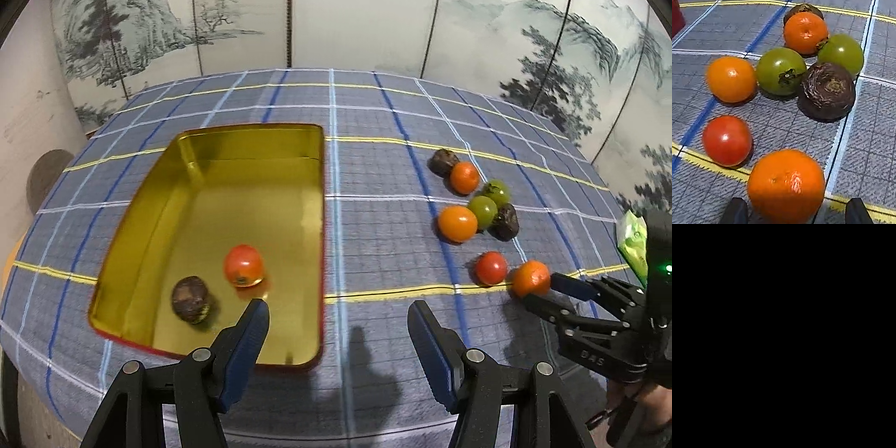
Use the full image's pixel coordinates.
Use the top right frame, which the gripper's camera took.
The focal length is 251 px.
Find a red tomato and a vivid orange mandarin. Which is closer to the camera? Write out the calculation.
Red tomato: at (727, 140), depth ≈ 14.1 cm
Vivid orange mandarin: at (785, 186), depth ≈ 11.4 cm
Depths: 11.4 < 14.1
Answer: vivid orange mandarin
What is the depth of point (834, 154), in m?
0.157
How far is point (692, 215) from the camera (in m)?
0.139
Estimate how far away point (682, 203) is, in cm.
14.4
